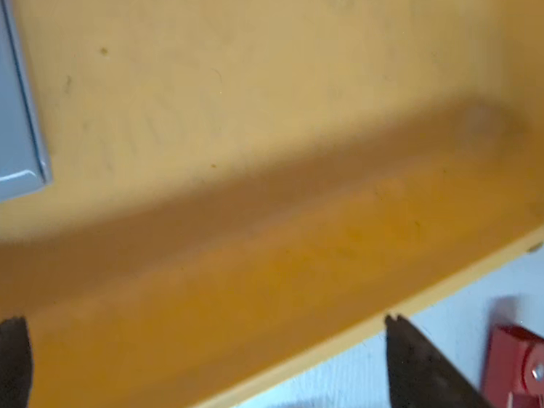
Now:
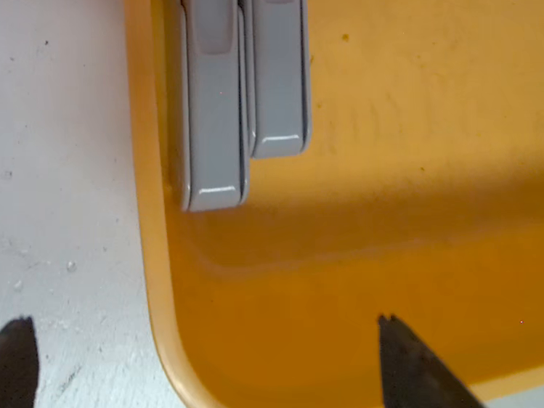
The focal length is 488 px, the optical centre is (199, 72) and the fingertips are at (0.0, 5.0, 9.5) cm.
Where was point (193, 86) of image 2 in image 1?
out of view
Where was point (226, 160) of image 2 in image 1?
out of view
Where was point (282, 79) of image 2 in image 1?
[0, 117]
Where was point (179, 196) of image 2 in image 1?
out of view
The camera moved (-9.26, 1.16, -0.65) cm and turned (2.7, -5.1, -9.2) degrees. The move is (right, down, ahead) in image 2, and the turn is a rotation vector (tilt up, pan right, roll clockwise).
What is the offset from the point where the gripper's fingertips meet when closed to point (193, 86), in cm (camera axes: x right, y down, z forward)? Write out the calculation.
In image 1: out of view, so can't triangulate
Depth by eye ≈ 18.1 cm
Right of the camera = (x - centre x) · depth / focal length = (193 - 199) · 18.1 / 488 = -0.2 cm
Down from the camera = (y - centre y) · depth / focal length = (86 - 72) · 18.1 / 488 = 0.5 cm
From the fingertips = (right, down, depth) - fingertips = (-0.2, 0.5, 18.1) - (0.0, 5.0, 9.5) = (-0.2, -4.5, 8.6) cm
Would closing now pinch that exact spot? no
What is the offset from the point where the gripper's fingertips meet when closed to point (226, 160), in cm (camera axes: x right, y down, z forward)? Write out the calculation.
In image 1: out of view, so can't triangulate
Depth by eye ≈ 18.6 cm
Right of the camera ≈ 1.0 cm
Down from the camera ≈ 3.1 cm
From the fingertips = (right, down, depth) - fingertips = (1.0, 3.1, 18.6) - (0.0, 5.0, 9.5) = (1.0, -1.9, 9.1) cm
Would closing now pinch that exact spot? no
